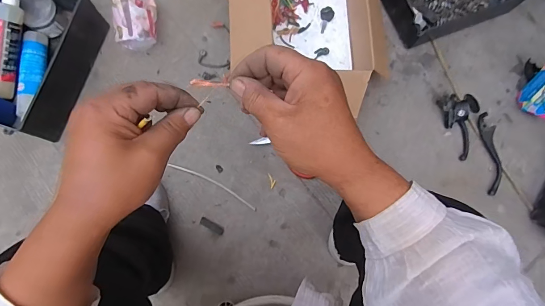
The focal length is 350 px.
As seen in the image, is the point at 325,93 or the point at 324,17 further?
the point at 324,17

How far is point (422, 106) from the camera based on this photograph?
0.852m

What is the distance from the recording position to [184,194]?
79.1 centimetres

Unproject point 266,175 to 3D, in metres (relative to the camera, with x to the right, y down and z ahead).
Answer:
(-0.015, 0.053, 0.795)

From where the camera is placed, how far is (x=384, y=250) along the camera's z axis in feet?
0.839

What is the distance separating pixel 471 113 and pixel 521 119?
4.69 inches

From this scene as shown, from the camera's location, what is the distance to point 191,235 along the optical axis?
774 mm

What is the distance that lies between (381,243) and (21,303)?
0.813 ft

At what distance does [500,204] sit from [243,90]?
2.596 ft

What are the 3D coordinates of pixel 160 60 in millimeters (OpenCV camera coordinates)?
(-276, -227, 848)

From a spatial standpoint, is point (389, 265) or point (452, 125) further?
point (452, 125)

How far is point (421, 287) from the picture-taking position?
0.831 feet

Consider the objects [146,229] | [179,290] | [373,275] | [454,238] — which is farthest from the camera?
[179,290]

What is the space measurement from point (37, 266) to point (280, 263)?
0.587 meters

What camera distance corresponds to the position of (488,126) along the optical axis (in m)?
0.832

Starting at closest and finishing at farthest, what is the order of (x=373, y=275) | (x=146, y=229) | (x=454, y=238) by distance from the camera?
(x=454, y=238) → (x=373, y=275) → (x=146, y=229)

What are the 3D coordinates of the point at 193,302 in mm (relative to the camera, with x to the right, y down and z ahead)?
(-172, 325, 750)

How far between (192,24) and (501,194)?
2.787 feet

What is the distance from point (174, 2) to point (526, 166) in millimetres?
965

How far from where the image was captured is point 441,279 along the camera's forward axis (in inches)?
9.56

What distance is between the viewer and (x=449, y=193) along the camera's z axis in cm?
81.1

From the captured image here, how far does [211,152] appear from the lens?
81.6cm

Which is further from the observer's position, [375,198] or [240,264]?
[240,264]
